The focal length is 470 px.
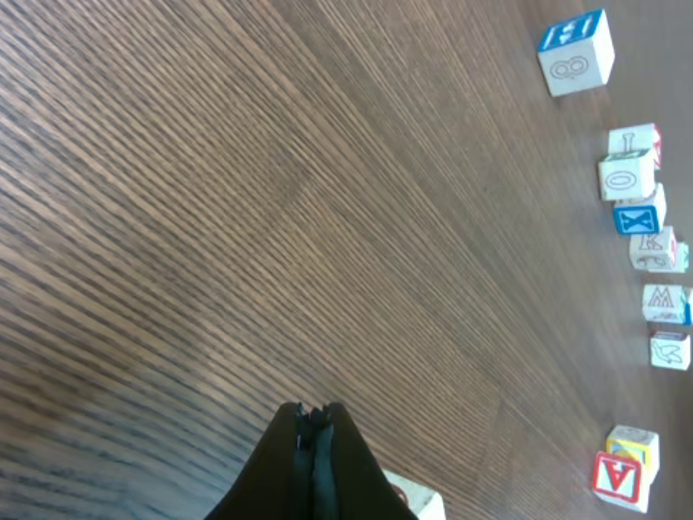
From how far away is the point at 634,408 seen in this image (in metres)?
0.454

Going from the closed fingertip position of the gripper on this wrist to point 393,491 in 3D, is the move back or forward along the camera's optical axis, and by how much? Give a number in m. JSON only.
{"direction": "back", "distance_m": 0.034}

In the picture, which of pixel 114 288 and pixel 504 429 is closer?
pixel 114 288

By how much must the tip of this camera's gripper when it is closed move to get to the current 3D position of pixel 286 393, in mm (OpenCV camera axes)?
(-10, 4, 38)

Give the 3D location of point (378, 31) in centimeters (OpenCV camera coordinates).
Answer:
(1.1, -8.1, 16.6)

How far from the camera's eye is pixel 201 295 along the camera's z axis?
4.43 inches

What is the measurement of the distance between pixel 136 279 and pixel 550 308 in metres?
0.256

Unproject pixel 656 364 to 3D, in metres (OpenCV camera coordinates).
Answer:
(0.324, 0.110, 0.508)

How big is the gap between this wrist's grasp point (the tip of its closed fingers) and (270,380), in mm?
37

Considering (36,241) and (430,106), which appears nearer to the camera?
(36,241)

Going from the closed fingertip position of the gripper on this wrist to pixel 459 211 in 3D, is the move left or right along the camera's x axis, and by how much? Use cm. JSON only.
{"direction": "right", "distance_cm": 5.6}

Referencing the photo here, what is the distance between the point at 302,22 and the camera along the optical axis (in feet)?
0.454

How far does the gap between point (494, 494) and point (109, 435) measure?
0.200 m

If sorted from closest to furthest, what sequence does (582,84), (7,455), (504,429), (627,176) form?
(7,455) → (504,429) → (582,84) → (627,176)

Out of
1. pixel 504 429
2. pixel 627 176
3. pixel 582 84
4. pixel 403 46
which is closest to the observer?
pixel 403 46

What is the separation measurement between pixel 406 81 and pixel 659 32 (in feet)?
0.894

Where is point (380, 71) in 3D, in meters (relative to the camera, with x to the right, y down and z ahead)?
(0.012, -0.066, 0.166)

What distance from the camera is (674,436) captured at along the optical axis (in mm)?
622

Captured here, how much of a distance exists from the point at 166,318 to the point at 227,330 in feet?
0.056

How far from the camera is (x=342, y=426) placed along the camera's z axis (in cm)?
8.0

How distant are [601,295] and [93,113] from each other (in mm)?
378

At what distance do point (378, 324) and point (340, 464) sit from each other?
9.9cm

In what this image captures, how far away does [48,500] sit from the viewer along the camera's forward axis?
0.285 feet

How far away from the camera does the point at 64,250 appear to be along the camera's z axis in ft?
0.294

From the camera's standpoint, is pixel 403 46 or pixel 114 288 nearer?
pixel 114 288

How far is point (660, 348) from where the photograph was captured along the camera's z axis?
50.1 centimetres

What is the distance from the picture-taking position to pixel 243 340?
0.122 meters
